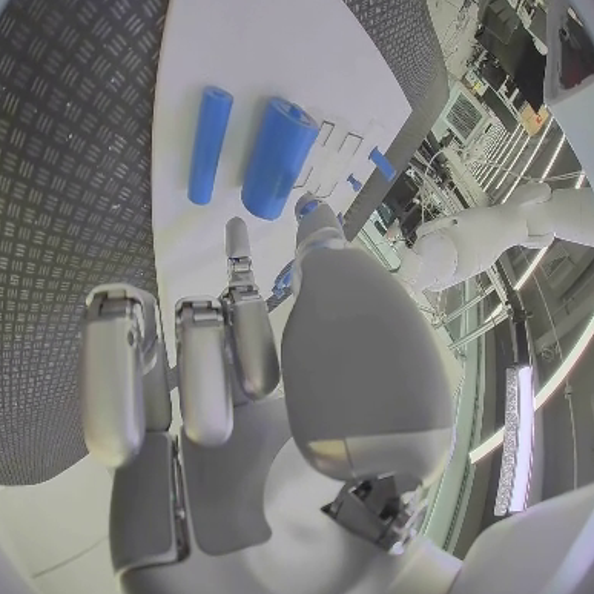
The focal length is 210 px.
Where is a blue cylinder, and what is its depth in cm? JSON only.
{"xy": [286, 134], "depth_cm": 10.4}
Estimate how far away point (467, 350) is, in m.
2.07
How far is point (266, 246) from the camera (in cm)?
25.5
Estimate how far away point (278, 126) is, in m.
0.10
